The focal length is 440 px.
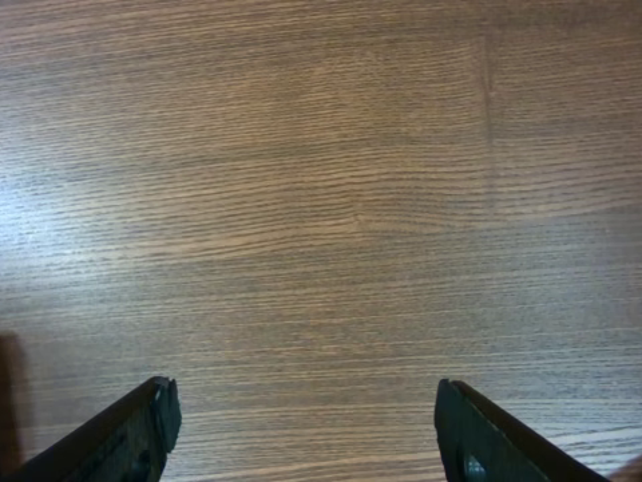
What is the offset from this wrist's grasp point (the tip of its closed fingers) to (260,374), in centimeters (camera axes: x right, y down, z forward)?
(-3.0, 3.8, 14.2)

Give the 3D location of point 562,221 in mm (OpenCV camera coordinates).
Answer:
(131, -11, 239)

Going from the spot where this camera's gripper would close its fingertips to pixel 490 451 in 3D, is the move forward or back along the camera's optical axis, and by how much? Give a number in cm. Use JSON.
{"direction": "back", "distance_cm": 2.2}

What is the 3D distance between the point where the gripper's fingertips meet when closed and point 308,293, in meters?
0.14

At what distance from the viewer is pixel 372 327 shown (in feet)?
0.78

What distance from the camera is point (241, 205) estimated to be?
0.23 metres

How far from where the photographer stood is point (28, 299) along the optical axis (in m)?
0.23

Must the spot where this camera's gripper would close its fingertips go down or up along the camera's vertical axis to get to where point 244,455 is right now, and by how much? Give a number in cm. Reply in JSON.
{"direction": "down", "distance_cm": 8.4}

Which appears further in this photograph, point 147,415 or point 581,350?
point 581,350

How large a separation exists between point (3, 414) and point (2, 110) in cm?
16.9

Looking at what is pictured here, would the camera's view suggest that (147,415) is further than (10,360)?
No

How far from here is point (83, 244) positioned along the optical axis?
0.23 m

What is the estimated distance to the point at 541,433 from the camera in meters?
0.24

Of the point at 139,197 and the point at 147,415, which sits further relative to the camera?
the point at 139,197

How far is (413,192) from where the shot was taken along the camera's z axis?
237 mm

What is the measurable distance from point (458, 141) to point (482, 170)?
21 mm

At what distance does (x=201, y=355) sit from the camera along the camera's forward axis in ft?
0.77

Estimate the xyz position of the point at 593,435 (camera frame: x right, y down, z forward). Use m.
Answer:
(0.149, 0.107, 0.241)

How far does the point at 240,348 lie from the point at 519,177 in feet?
0.58

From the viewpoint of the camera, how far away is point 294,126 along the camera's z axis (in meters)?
0.23

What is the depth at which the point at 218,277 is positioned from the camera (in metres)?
0.23

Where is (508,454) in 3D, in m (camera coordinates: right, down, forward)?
(0.029, 0.033, 0.067)

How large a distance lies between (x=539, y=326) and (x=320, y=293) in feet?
0.40

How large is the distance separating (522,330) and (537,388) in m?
0.03

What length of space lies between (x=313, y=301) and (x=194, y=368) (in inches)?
2.96
